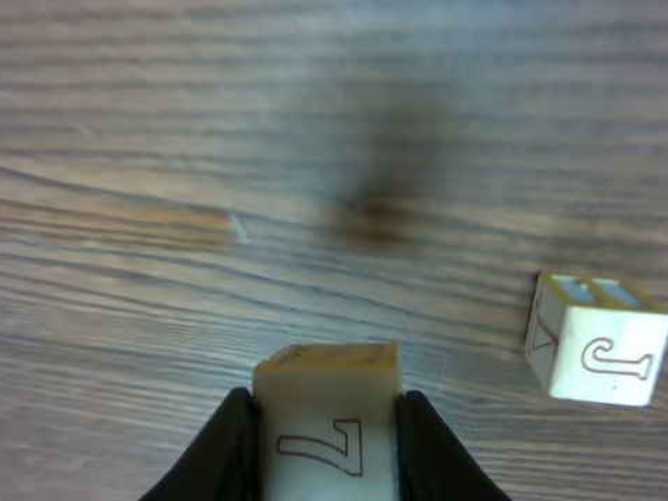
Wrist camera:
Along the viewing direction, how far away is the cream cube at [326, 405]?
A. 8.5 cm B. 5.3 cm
A.

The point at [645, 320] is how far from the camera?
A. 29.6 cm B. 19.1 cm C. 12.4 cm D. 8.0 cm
C.

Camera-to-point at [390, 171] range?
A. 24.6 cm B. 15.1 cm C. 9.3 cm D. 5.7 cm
B.

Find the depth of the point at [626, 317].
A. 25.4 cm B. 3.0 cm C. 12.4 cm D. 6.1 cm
C.

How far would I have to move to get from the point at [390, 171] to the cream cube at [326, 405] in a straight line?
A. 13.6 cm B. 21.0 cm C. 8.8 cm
C.

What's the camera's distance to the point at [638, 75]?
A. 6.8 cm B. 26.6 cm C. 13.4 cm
C.

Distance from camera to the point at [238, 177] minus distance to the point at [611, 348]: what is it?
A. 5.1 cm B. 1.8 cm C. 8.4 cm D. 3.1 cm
D.

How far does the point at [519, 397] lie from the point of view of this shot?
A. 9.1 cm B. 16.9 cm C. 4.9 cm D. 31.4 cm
B.

